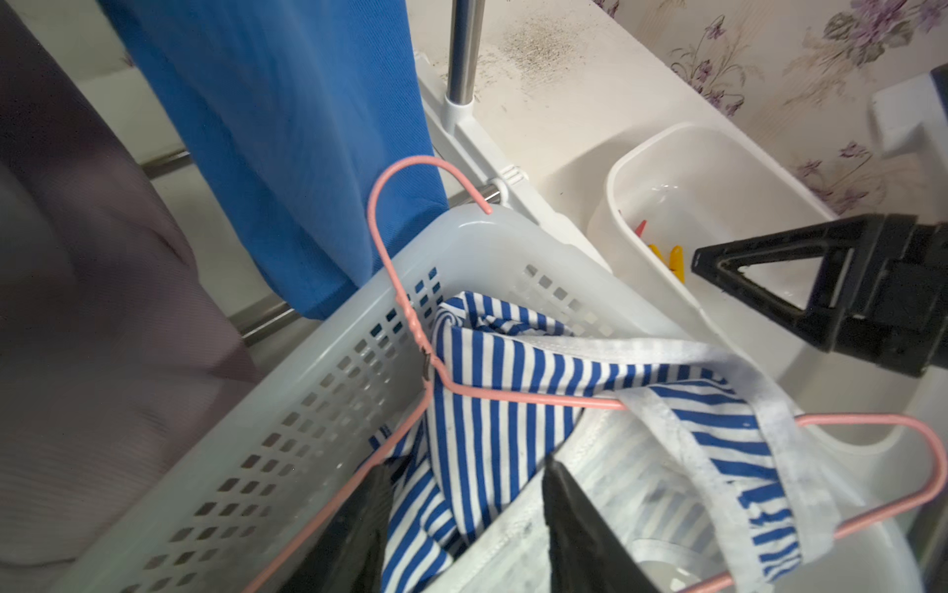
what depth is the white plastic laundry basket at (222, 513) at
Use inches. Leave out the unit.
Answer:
5.9
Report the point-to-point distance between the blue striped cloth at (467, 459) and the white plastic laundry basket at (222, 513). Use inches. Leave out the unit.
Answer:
4.4
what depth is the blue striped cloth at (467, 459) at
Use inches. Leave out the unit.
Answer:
6.2
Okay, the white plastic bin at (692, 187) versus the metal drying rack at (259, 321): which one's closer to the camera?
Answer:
metal drying rack
